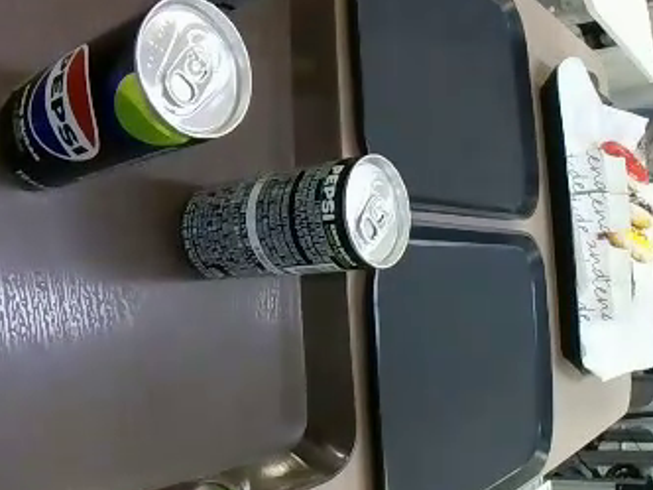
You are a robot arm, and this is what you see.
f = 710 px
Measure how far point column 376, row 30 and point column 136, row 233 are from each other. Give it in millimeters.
About 291 mm, straight-line.

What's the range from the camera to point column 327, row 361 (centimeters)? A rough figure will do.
I'd estimate 45 cm.

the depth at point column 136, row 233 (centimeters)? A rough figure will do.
Estimated at 36 cm.

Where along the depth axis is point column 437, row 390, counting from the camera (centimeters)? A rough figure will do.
Maybe 58 cm.

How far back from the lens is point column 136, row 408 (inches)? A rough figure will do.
I'd say 14 in.

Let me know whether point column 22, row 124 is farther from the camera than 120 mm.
yes

